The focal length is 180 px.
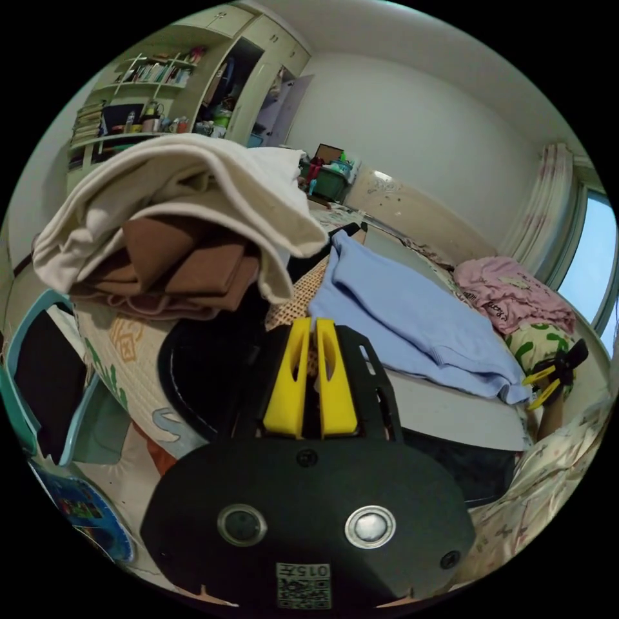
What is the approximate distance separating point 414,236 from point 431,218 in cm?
33.1

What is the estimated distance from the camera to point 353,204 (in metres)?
2.025

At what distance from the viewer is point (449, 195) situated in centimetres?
157.4

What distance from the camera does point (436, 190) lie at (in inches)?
63.60

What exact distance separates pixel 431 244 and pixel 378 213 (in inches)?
30.24

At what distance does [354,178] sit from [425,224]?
41.40 inches

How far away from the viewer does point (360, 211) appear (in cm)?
197.6

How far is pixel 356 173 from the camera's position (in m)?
1.841

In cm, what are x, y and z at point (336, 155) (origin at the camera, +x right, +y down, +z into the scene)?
(32.6, -204.3, 176.1)

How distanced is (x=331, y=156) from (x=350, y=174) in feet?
1.228

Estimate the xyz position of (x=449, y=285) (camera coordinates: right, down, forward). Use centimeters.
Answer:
(85.7, -18.9, 92.6)

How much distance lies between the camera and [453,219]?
5.482ft

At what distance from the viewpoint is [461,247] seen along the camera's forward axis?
1.753m

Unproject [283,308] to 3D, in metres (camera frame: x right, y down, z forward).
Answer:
(-0.034, -0.009, 0.217)

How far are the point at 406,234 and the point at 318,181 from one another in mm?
1234

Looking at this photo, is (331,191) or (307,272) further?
(331,191)

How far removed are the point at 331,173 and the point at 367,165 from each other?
566 mm

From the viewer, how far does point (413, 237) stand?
1935 millimetres

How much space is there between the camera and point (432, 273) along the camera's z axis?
3.011 ft
